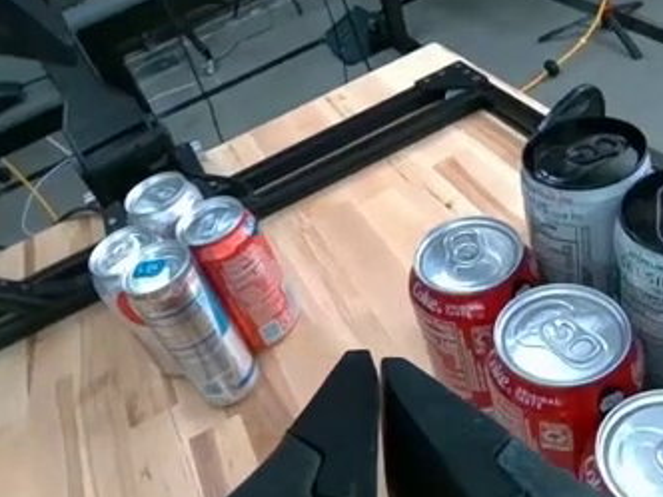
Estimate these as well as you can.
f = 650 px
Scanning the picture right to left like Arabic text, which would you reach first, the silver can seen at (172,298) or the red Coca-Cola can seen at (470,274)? the red Coca-Cola can
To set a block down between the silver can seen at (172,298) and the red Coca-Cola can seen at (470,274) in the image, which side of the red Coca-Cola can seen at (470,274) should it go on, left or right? left
